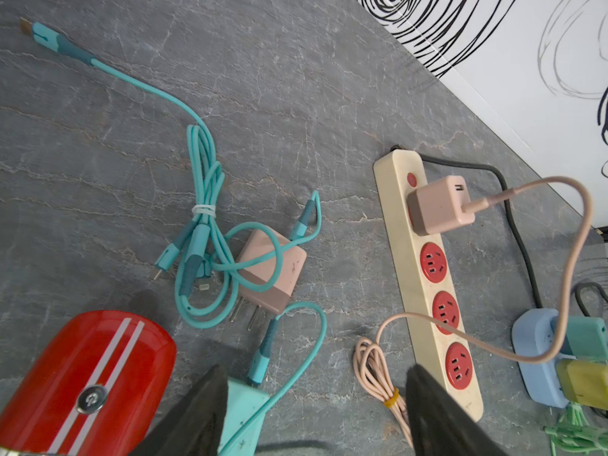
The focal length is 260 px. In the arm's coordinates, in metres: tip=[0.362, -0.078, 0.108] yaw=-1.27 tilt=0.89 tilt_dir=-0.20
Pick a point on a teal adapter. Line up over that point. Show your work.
Teal adapter: at (244, 406)
Spot straight below the gripper: (241, 342)
Offset right in the image ≈ -0.003 m
Offset up in the image ≈ -0.029 m
Image right, in the arm's axes = (cos(yaw), sin(yaw)) = (cos(-1.27), sin(-1.27)) = (0.296, -0.955)
Image up, in the arm's axes = (-sin(yaw), cos(yaw)) = (0.955, 0.296)
Move = offset right × image right + offset up × image up = -0.003 × (0.296, -0.955) + (-0.029) × (0.955, 0.296) = (-0.029, -0.006) m
Target = tip + move = (0.362, -0.078) + (-0.029, -0.006) = (0.333, -0.084) m
Distance to move = √((-0.029)² + (-0.006)²) = 0.030 m
Already lined up (within 0.02 m)? 0.030 ≥ 0.02, so no
